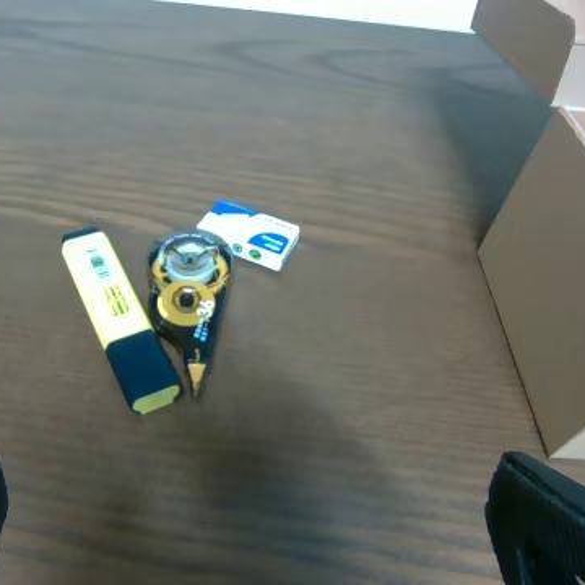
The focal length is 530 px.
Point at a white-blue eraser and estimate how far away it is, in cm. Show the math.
Pixel: (251, 236)
Opposite edges: (203, 217), (291, 250)
Span in pixels = √((291 - 203)² + (250 - 217)²) = 94 px
Real span ≈ 5.5 cm
Depth = focal length · real span / span in pixels = 530 · 5.5 / 94 = 31.0 cm
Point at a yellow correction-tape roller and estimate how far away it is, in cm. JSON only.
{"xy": [190, 293], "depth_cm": 27.0}
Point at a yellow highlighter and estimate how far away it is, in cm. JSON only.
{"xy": [117, 319], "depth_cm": 25.3}
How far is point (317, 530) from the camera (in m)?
0.211
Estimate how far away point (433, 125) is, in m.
0.422
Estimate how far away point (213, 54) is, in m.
0.476
